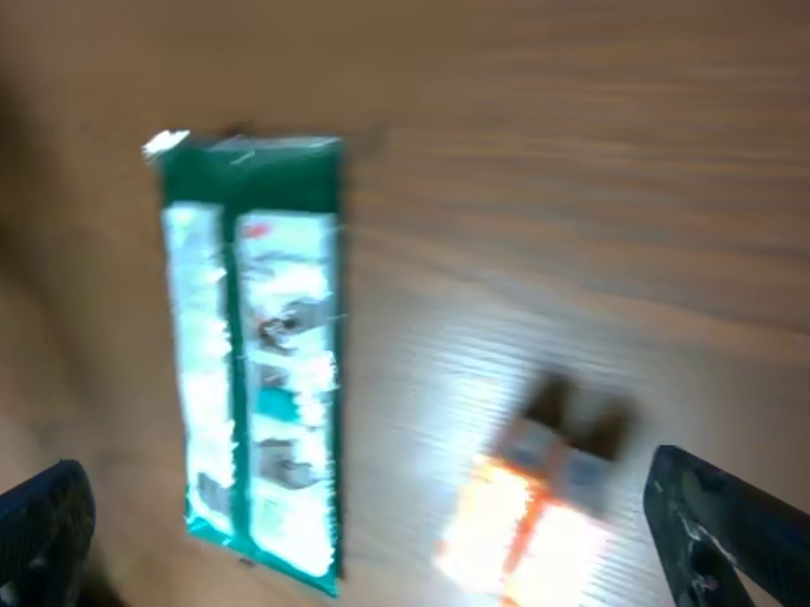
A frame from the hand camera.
**i need the depth for the glossy package located at (252, 188)
No need to be exact.**
Around 33 cm.

**What lateral correction lines the TCP up with the glossy package located at (252, 188)? No need to be exact.**
Should be 7 cm left.

